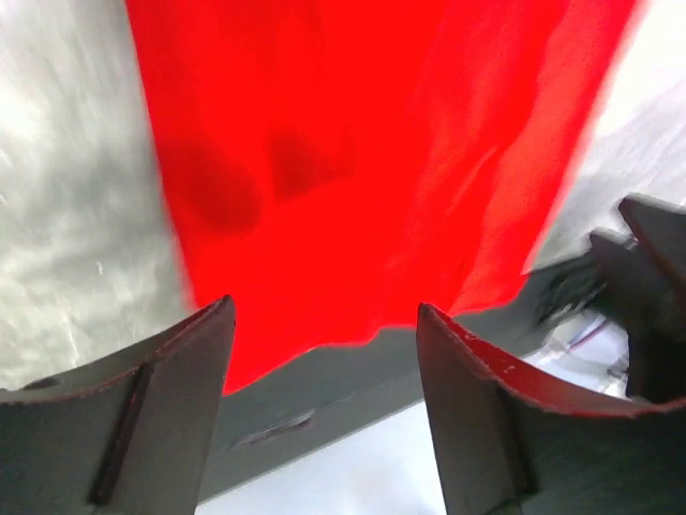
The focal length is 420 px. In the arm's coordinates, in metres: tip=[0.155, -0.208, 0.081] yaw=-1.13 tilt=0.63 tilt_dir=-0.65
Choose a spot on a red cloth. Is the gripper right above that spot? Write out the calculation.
Red cloth: at (366, 156)
Where the gripper would land: (247, 222)
Offset right in the picture ≈ 0.066 m
Offset up in the picture ≈ 0.021 m
Picture right, in the arm's axes = (cos(yaw), sin(yaw)) = (cos(-1.13), sin(-1.13)) = (0.427, -0.904)
Picture up, in the arm's axes = (-sin(yaw), cos(yaw)) = (0.904, 0.427)
Move = offset right · picture right + offset up · picture up = 0.066 · (0.427, -0.904) + 0.021 · (0.904, 0.427) = (0.047, -0.051) m
Goal = tip + move = (0.155, -0.208) + (0.047, -0.051) = (0.202, -0.259) m
Length of the move = √(0.047² + (-0.051)²) = 0.069 m
Lined up (within 0.02 m)? 0.069 ≥ 0.02, so no
